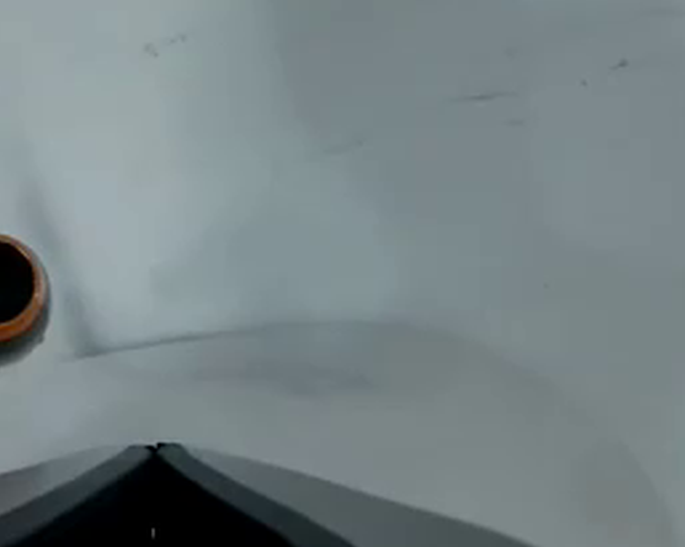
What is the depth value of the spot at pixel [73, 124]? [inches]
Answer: 16.3 in
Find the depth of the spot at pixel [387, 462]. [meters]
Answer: 0.261 m
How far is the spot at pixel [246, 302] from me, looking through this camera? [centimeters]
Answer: 46.1 cm
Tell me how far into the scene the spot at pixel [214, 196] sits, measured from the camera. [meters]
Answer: 0.412 m
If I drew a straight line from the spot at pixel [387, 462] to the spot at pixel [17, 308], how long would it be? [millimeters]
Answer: 244 mm
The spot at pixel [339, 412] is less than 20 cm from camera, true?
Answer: no
